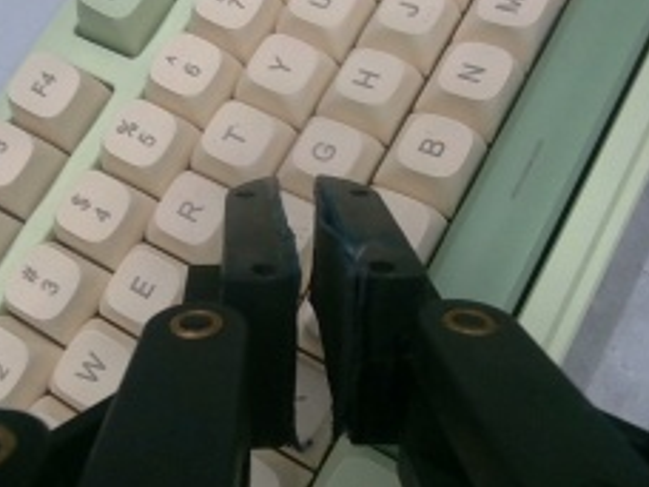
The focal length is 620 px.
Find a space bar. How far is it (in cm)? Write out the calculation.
Pixel: (519, 197)
Opposite edges: (525, 90), (603, 130)
Apparent size = √((603 − 525)² + (130 − 90)²) = 88 px
Physical size ≈ 1.7 cm
Distance from the camera = focal length × physical size / apparent size = 620 × 1.7 / 88 = 12.0 cm
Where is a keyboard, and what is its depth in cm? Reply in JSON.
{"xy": [448, 64], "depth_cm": 12.8}
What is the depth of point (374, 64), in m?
0.131
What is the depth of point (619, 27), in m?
0.124
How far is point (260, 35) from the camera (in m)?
0.140
